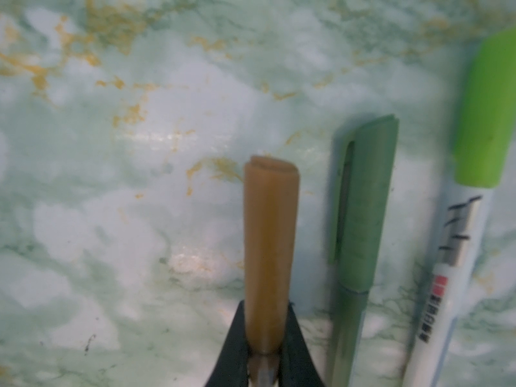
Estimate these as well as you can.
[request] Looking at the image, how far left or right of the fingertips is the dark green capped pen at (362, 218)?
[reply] Estimate: 3.6 cm to the right.
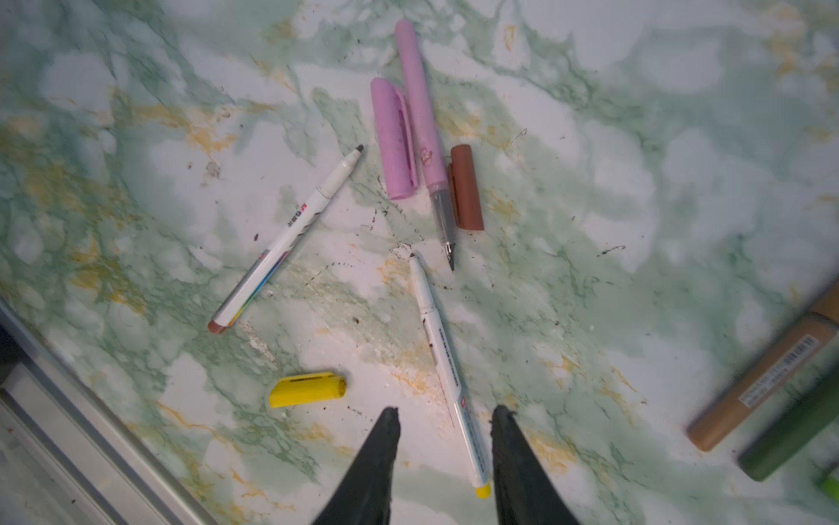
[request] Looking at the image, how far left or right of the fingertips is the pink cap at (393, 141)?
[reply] Estimate: 2.3 cm to the left.
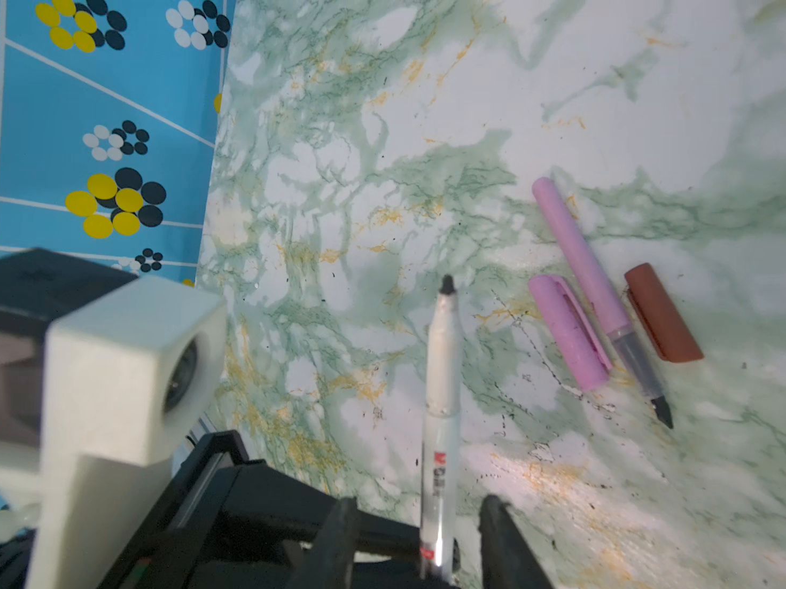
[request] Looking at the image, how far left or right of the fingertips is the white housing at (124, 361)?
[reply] Estimate: 5.2 cm to the left.
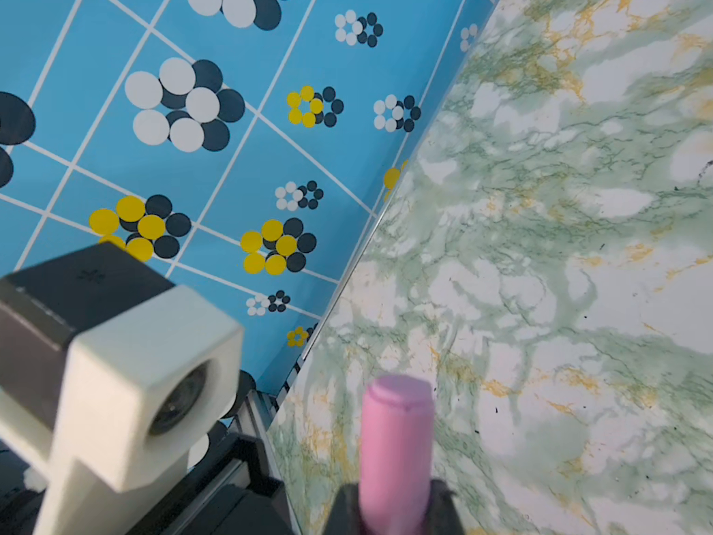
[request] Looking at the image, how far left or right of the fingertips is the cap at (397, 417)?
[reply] Estimate: 0.3 cm to the right.
